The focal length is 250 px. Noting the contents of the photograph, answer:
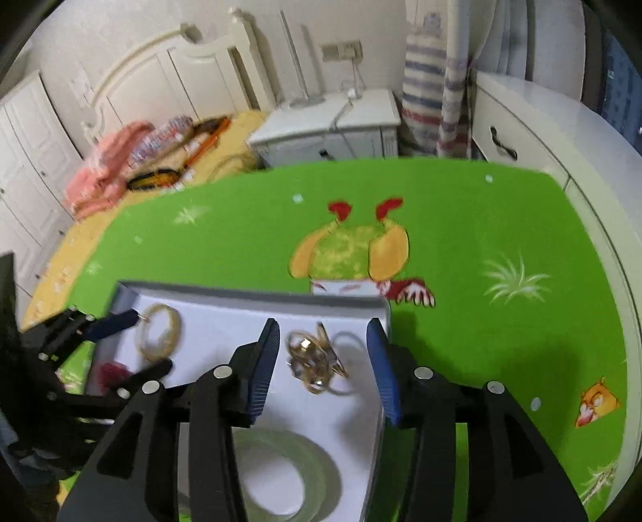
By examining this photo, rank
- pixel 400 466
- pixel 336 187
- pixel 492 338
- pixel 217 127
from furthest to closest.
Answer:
pixel 217 127, pixel 336 187, pixel 492 338, pixel 400 466

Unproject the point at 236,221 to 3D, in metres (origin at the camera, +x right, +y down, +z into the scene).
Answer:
(-0.098, -0.050, 0.267)

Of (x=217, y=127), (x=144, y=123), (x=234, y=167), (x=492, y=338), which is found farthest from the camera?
(x=144, y=123)

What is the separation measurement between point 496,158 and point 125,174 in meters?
1.519

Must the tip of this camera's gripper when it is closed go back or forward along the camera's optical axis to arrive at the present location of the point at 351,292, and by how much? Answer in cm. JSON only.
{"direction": "forward", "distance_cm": 5.8}

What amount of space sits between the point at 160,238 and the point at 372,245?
28.7cm

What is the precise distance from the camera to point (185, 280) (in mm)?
234

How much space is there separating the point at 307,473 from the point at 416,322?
0.121 metres

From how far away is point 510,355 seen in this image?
0.127 m

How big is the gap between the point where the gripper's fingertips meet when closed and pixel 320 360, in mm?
34

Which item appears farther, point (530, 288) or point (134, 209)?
point (134, 209)

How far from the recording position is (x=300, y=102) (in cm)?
88.5

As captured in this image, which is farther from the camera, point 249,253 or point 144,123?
point 144,123

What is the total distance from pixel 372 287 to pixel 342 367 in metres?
0.064

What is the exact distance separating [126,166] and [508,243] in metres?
1.285

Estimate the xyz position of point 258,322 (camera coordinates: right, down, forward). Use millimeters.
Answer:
(-50, 44, 184)

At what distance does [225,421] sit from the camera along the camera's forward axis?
0.191 ft

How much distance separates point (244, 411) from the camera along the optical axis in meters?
0.063

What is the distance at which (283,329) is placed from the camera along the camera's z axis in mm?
176

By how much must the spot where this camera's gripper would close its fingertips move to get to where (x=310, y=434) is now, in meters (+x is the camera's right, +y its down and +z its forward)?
(-0.009, 0.071, 0.002)

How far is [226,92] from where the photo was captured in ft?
3.012

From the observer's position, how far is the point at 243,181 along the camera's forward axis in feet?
1.037

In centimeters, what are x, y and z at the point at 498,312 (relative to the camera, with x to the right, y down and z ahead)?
(12.9, 3.5, 14.7)

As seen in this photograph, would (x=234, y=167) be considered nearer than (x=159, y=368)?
No

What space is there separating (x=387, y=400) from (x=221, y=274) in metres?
0.198

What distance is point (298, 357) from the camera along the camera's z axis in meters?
0.150

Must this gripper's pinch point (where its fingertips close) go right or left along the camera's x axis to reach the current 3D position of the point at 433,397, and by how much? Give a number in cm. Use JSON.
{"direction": "right", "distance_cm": 3.3}
